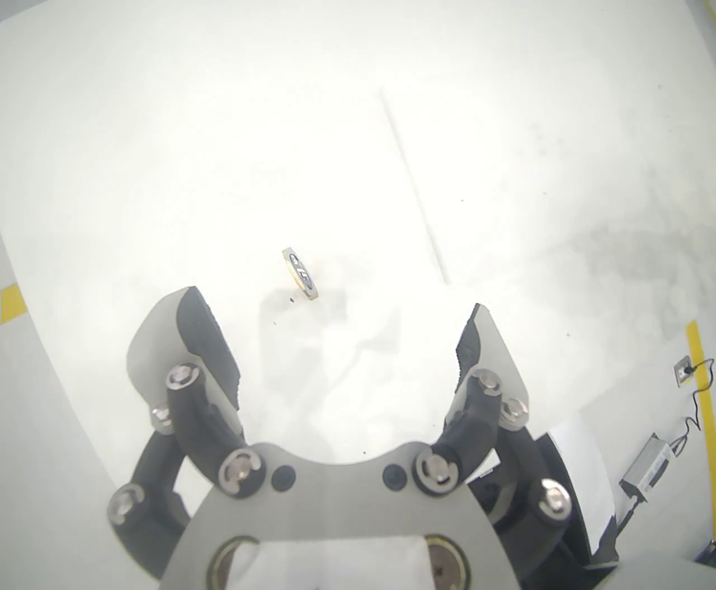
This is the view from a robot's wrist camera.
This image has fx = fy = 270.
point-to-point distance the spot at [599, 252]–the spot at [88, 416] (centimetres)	53.9
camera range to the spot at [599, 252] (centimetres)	29.0
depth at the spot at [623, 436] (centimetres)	105.1
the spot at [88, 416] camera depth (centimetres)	21.3
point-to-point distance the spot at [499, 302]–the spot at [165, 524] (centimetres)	29.3
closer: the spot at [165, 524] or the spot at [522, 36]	spot at [165, 524]
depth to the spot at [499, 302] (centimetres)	27.0
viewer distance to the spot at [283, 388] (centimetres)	23.9
